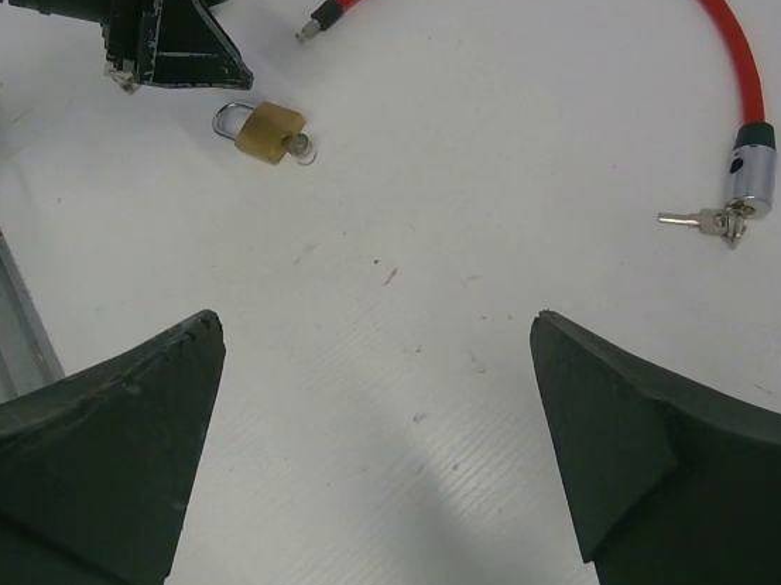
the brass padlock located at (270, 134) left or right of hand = Left.
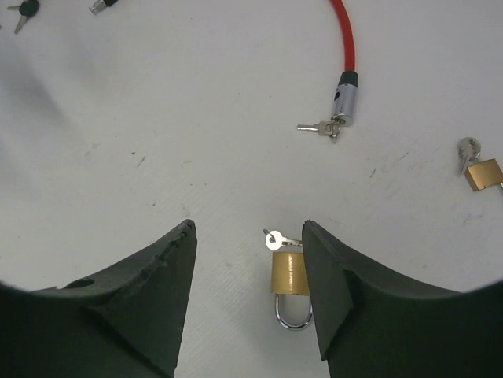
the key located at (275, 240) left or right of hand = Right.
